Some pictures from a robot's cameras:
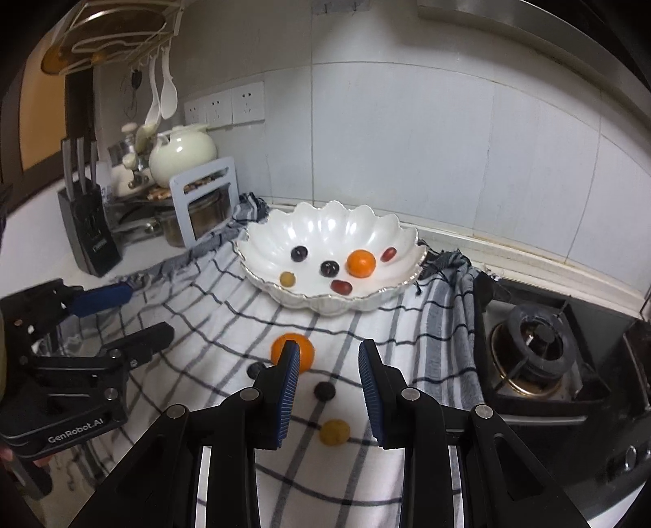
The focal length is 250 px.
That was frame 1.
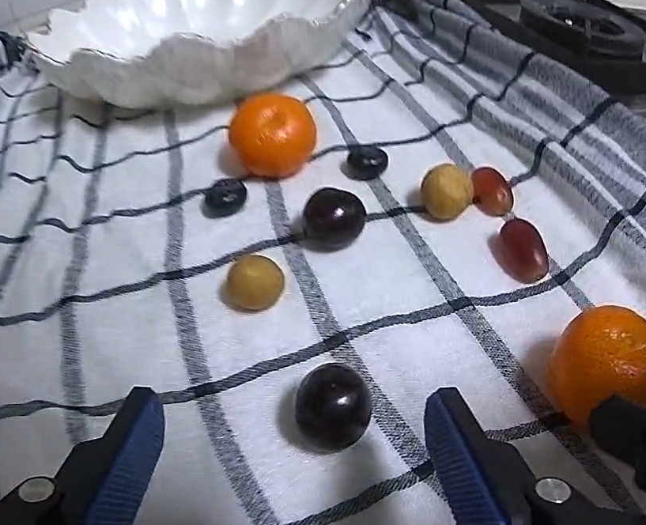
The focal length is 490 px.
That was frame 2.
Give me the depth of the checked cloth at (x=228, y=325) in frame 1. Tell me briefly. Maybe 31.0cm.
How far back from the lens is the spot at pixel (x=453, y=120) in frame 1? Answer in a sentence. The spot at pixel (x=453, y=120) in frame 1 sits about 32.6cm away.
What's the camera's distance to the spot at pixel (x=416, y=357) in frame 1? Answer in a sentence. The camera is 26.4cm from the spot at pixel (x=416, y=357) in frame 1.
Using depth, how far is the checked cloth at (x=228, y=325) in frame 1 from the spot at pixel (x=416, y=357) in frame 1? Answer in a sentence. I'd say 23.8cm.
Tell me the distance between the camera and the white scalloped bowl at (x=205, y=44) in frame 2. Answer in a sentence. I'd say 24.7cm.
